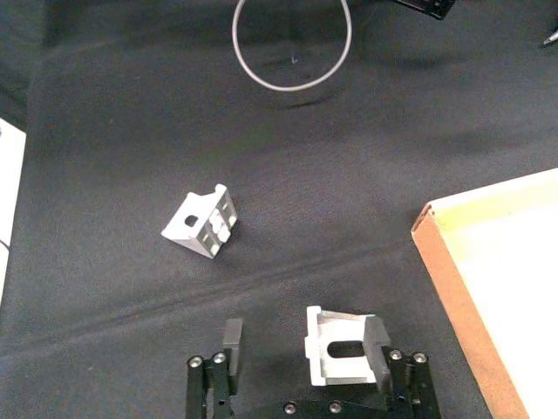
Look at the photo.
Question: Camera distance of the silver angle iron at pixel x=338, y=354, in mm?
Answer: 194 millimetres.

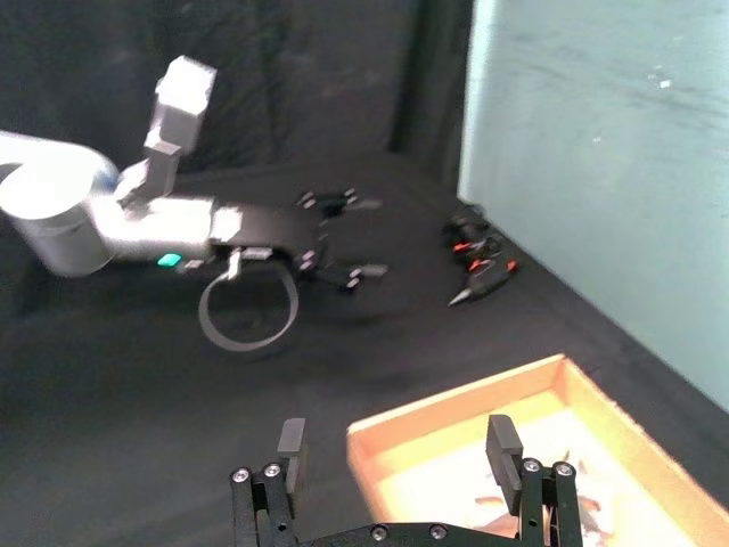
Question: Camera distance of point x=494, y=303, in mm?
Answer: 511 millimetres.

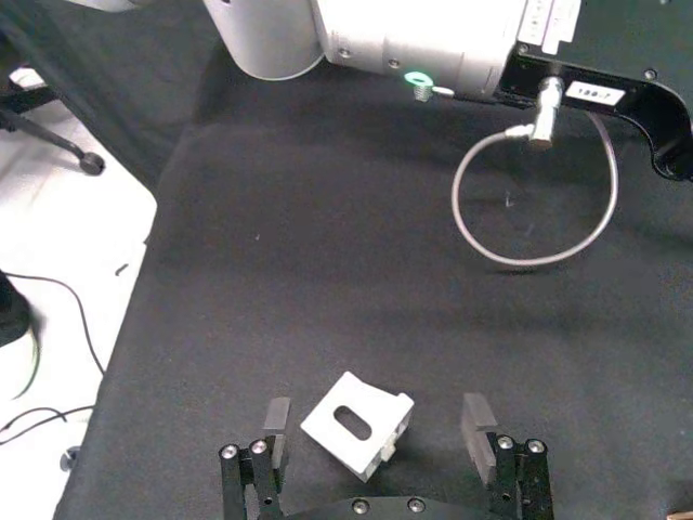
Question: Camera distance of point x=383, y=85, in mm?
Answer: 357 millimetres.

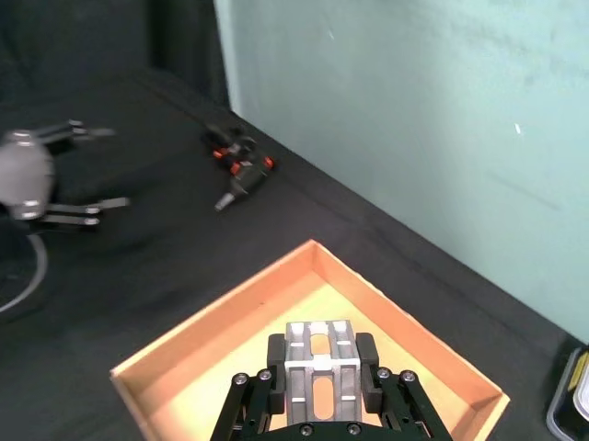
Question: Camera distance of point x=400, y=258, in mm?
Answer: 409 millimetres.

